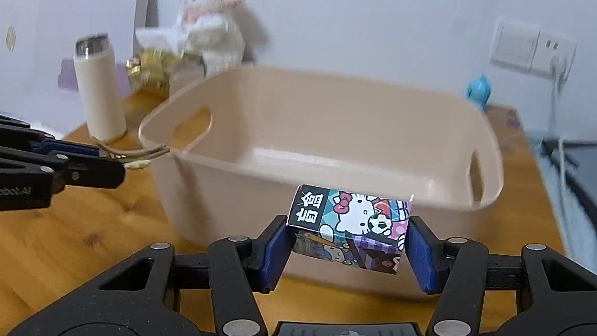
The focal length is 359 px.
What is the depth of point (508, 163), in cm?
50.1
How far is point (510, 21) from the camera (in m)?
0.616
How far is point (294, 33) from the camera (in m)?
0.732
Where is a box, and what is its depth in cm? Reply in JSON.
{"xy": [348, 225], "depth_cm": 13.1}
